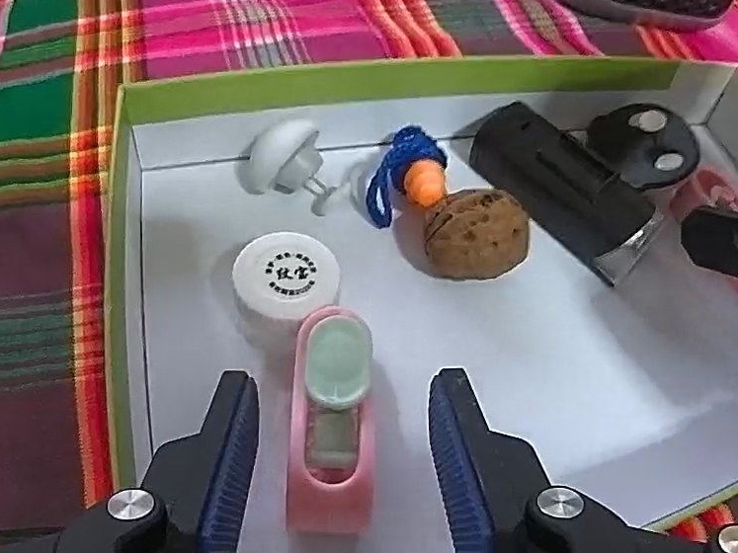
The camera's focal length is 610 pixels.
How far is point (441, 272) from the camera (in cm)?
17.5
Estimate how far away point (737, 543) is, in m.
0.062
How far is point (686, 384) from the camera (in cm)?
15.7
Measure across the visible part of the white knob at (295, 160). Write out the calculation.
Real size: about 2.3 cm
Endpoints: (286, 191), (308, 120)
Size in the image = sqrt((308 - 286)^2 + (191 - 120)^2) = 74 px
